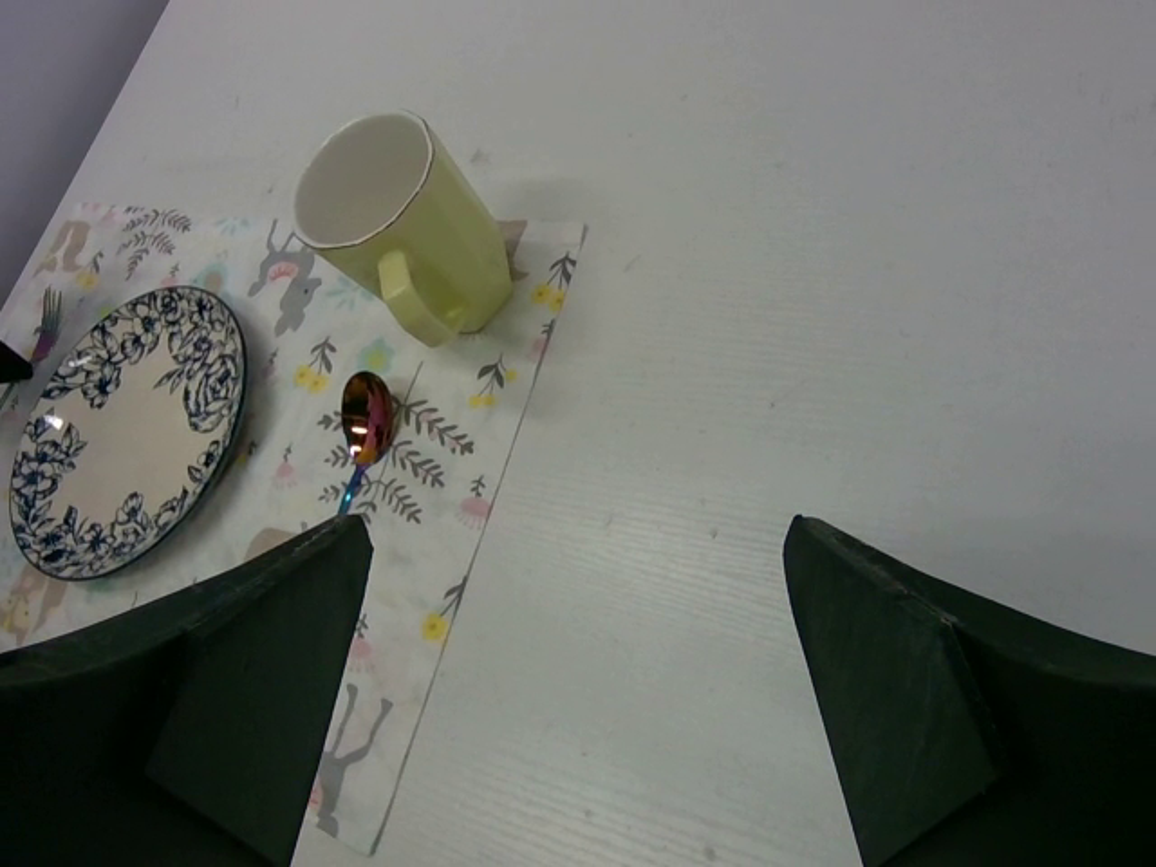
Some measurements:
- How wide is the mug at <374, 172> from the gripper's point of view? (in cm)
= 7.4
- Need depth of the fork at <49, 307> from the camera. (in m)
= 0.611
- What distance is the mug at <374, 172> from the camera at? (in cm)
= 36.2
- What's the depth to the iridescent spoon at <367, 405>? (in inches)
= 15.9
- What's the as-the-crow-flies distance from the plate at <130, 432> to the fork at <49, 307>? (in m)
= 0.209
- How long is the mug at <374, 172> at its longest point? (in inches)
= 4.8
